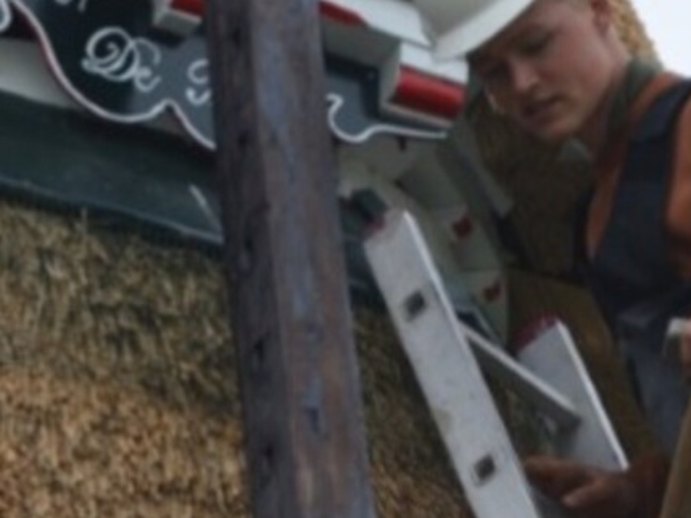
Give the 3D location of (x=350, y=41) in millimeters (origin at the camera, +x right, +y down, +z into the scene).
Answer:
(6, -290, 11774)

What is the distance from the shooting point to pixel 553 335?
12099 millimetres

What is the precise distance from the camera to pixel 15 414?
10.8 m

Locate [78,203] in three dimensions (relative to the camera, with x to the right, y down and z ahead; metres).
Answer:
(-0.34, -0.07, 11.33)

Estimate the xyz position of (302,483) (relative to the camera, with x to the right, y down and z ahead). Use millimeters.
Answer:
(-50, 260, 10256)

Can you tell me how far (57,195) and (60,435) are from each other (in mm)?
634

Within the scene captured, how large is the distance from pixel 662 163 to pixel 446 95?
4.83 feet

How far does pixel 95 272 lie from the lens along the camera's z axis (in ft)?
36.8

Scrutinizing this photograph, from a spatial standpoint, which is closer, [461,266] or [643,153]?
[643,153]

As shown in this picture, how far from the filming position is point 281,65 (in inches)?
433

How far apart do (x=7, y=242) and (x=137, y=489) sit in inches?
20.1

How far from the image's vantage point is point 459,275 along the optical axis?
12.4 m

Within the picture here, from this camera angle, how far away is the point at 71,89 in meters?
11.4

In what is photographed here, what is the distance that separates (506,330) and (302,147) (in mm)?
1699

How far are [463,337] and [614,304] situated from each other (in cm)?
97

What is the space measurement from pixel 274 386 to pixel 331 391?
7 centimetres

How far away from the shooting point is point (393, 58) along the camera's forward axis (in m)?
11.8

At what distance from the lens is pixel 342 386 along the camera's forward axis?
1047 cm

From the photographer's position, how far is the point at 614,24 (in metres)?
12.1
